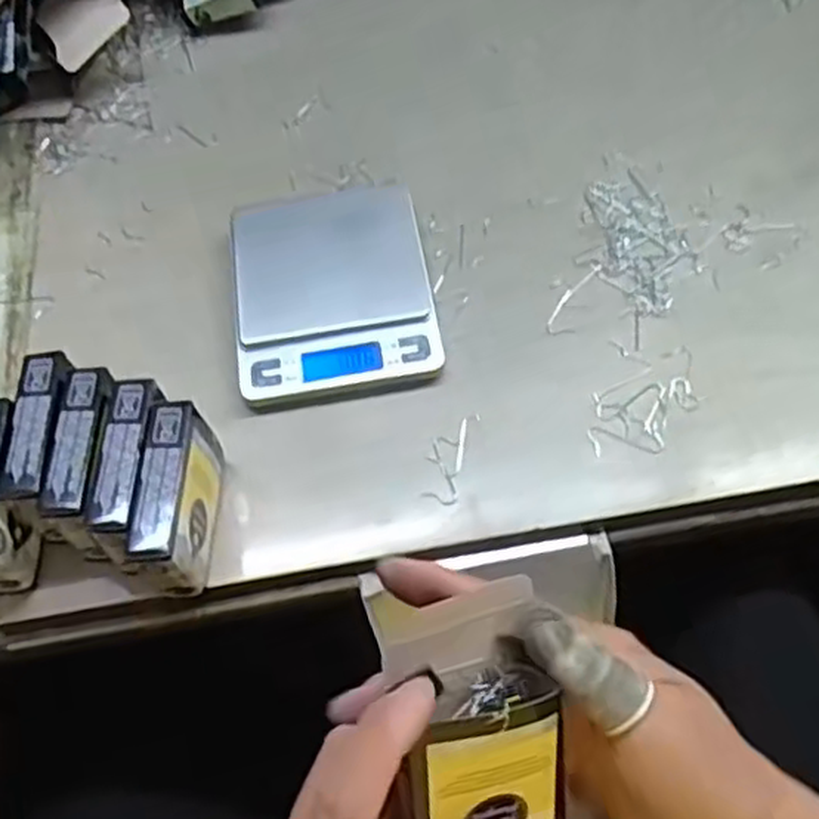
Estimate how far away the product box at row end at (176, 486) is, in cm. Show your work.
Edge pixels: (191, 402), (160, 590)
Real size ~ 8.5 cm
Apparent size = sqrt((191 - 160)**2 + (590 - 402)**2) = 191 px
Focal length ~ 840 px
Depth = focal length * real size / apparent size = 840 * 8.5 / 191 = 37.4 cm
